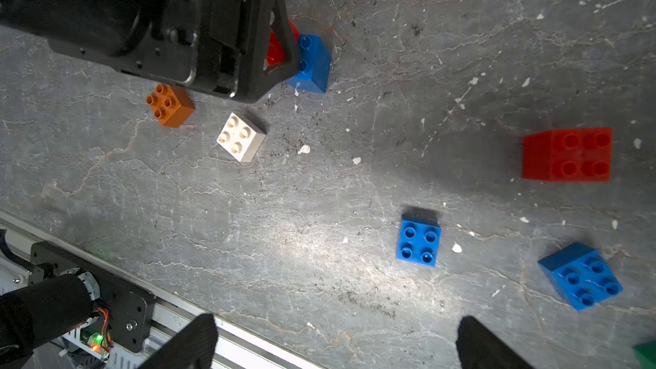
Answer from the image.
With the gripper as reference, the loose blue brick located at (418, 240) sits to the right.
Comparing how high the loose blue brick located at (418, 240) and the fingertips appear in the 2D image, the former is higher.
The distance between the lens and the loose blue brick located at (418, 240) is 200 millimetres.
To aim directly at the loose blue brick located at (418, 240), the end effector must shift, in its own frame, down.
